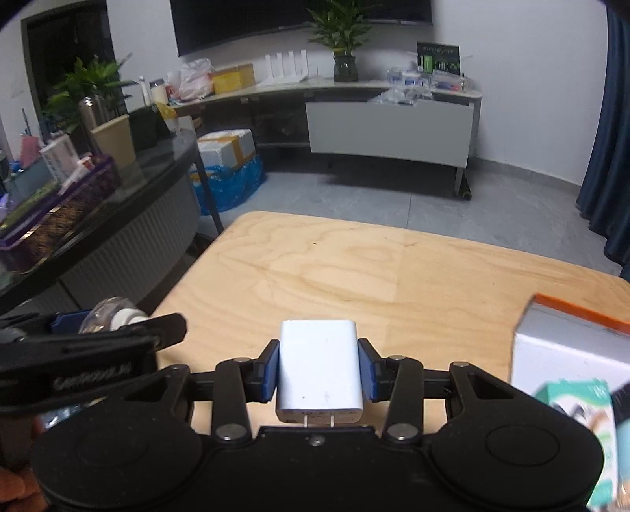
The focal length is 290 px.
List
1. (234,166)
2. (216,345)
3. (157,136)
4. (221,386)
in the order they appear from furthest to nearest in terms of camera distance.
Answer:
1. (234,166)
2. (157,136)
3. (216,345)
4. (221,386)

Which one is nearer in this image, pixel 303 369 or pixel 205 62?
pixel 303 369

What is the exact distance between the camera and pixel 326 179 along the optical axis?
49.38 inches

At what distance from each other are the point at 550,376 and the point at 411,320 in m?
0.136

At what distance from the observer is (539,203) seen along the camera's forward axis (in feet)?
3.416

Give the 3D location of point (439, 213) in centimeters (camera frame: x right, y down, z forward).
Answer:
(45.7, -23.6, 101.4)

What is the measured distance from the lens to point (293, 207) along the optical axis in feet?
3.643

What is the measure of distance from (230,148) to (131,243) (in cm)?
75.5

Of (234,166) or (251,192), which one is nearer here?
(234,166)

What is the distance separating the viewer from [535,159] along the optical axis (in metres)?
1.103

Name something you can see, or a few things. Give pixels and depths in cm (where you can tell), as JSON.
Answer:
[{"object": "white wall charger", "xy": [319, 366], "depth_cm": 11.7}, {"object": "teal carton", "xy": [579, 406]}, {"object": "table", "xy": [354, 268], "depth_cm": 29.0}]

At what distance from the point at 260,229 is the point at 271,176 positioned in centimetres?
106.4

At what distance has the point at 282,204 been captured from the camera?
3.730ft

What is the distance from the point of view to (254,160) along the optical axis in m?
1.188

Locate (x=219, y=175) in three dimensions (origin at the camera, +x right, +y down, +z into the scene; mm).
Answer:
(-374, -387, 1036)

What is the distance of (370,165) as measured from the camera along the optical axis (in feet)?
4.347

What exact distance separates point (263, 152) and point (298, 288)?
131.3 cm

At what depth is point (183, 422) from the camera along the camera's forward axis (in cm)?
5.6
